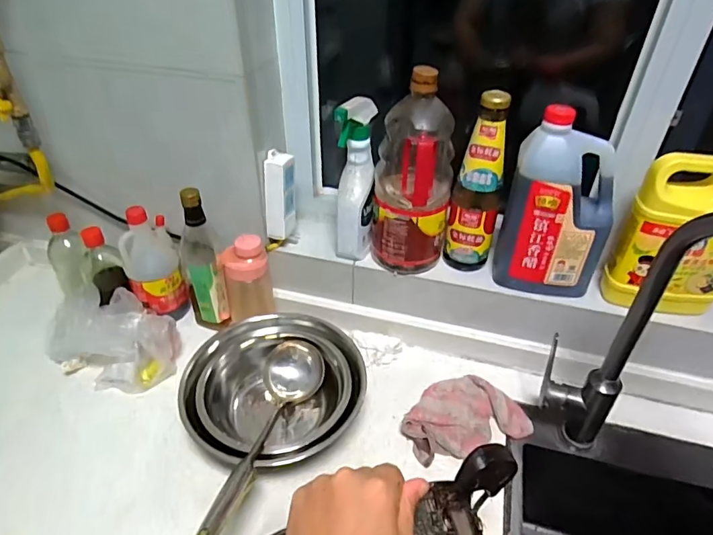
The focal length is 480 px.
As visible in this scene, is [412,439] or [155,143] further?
[155,143]

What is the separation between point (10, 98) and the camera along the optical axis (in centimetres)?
62.4

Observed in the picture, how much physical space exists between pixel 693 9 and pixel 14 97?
0.841m

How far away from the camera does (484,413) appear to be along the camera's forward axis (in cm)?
67.8

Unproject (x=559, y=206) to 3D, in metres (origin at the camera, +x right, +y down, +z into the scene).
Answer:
(0.263, -0.080, 0.618)

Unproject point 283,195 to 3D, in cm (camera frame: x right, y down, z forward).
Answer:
(-11.1, -11.0, 72.8)

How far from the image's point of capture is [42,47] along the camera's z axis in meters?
0.722

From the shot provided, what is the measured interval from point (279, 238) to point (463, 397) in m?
0.370

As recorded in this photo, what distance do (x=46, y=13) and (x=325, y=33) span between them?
1483 millimetres

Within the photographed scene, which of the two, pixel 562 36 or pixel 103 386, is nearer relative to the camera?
pixel 103 386

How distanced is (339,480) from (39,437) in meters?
0.538

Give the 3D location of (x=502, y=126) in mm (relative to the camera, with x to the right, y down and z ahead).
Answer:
(193, -186, 629)

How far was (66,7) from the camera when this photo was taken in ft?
2.322

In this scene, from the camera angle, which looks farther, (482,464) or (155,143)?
(155,143)

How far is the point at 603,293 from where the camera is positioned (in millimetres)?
705

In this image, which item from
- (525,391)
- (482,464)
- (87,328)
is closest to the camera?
(482,464)

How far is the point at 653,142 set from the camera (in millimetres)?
636

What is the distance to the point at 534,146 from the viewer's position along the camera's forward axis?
2.006 ft

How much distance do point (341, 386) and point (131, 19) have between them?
2.108ft

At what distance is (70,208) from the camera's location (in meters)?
0.828

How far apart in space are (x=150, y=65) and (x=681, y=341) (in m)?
0.964

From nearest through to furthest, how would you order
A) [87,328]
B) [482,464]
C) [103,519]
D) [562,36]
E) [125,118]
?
[482,464], [103,519], [87,328], [125,118], [562,36]

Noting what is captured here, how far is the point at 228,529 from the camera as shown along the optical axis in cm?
56.2
